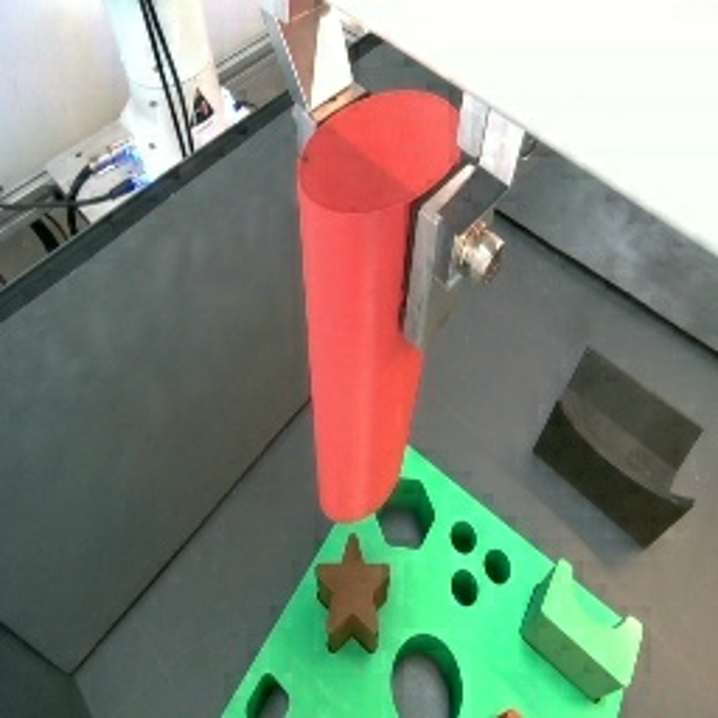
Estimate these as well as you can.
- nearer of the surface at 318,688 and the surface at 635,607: the surface at 318,688
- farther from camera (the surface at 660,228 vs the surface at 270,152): the surface at 660,228
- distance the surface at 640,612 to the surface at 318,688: 291 mm
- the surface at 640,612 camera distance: 388 mm
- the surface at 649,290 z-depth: 541 mm
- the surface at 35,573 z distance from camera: 354 mm
